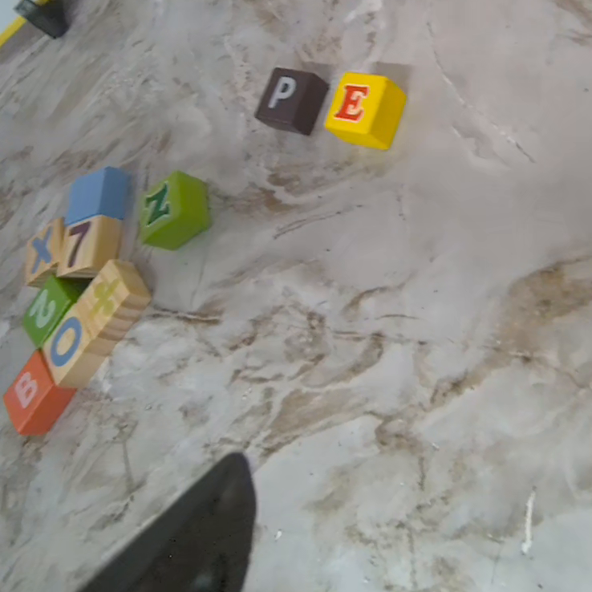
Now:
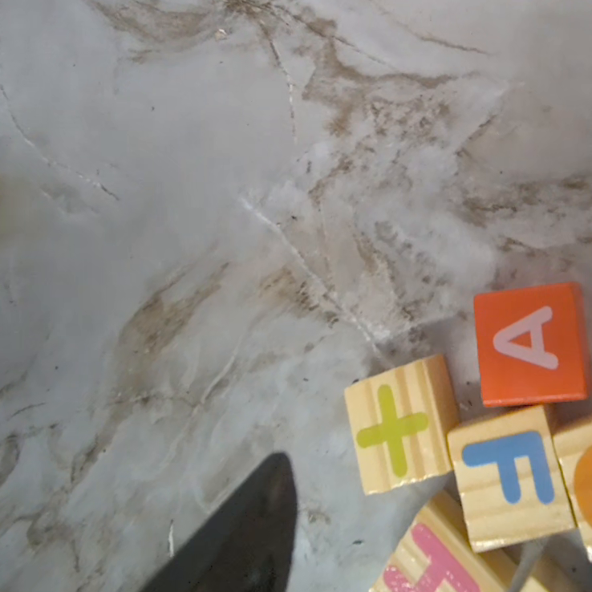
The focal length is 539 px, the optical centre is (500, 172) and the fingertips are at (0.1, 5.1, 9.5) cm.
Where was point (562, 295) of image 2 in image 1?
out of view
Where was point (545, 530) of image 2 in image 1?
out of view
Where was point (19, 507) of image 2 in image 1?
[372, 402]
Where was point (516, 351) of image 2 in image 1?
out of view
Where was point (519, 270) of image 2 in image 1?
out of view
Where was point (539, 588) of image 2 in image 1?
out of view
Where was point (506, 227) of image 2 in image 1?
out of view
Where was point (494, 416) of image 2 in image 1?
out of view
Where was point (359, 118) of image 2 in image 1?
out of view
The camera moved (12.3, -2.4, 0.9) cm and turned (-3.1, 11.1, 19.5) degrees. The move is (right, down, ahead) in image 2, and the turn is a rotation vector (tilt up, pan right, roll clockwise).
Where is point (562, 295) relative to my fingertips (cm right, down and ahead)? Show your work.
Same point in image 1: out of view, so can't triangulate
Estimated depth ~ 15.0 cm
Right of the camera ~ 1.7 cm
Down from the camera ~ 3.2 cm
From the fingertips = (right, down, depth) - fingertips = (1.7, 3.2, 15.0) - (0.1, 5.1, 9.5) = (1.6, -1.9, 5.5) cm
Between the fingers? no
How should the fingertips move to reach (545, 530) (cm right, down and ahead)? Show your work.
Same point in image 1: out of view, so can't triangulate
Estimated depth ~ 14.1 cm
Right of the camera ~ 1.2 cm
Down from the camera ~ 8.8 cm
From the fingertips = (right, down, depth) - fingertips = (1.2, 8.8, 14.1) - (0.1, 5.1, 9.5) = (1.1, 3.7, 4.6) cm
Between the fingers? no
